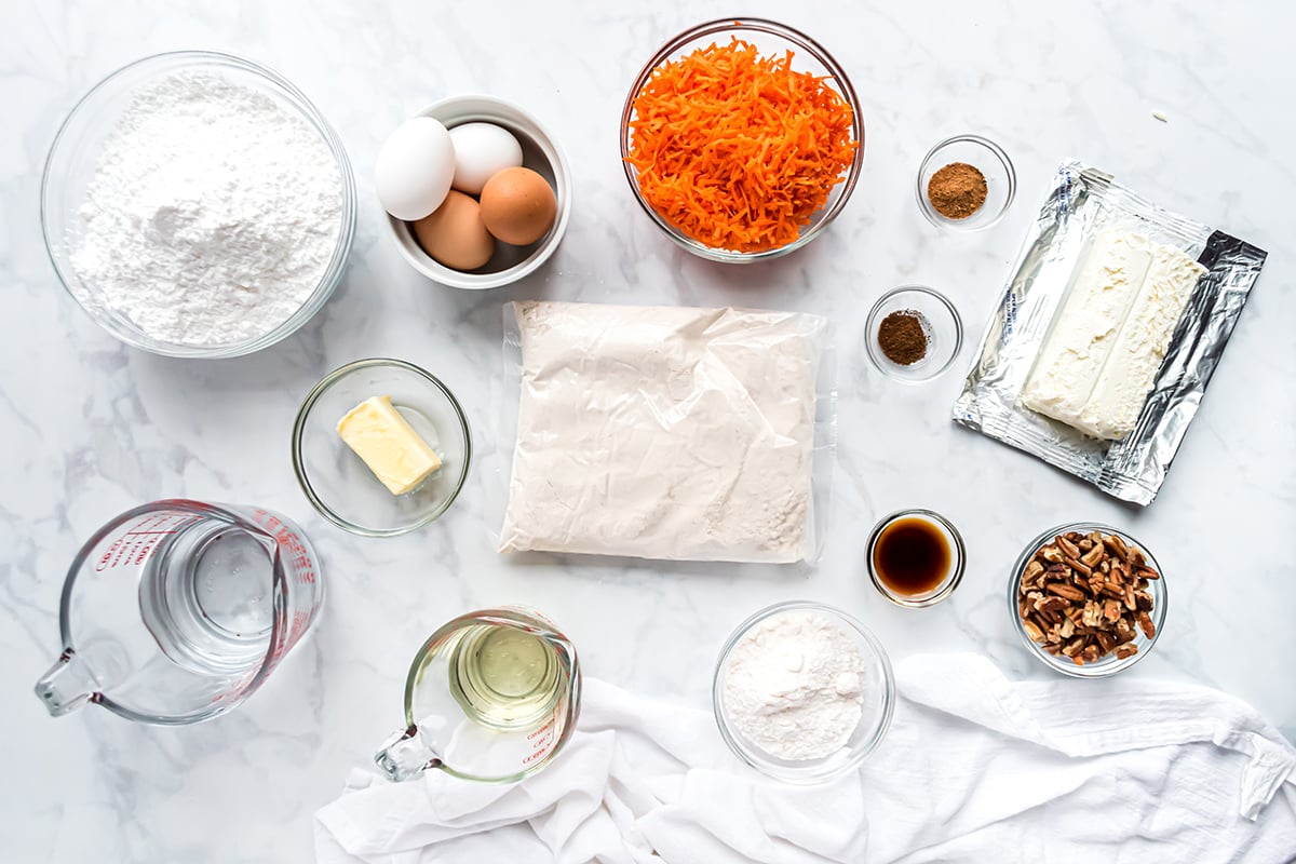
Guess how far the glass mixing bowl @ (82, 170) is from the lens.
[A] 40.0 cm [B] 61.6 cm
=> B
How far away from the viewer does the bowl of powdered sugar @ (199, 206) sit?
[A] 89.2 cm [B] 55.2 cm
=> B
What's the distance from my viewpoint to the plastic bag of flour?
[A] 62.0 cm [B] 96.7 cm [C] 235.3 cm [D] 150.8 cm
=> A
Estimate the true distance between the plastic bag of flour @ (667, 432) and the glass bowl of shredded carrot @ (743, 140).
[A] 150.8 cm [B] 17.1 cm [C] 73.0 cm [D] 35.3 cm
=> B
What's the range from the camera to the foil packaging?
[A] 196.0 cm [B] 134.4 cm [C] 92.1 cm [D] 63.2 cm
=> D
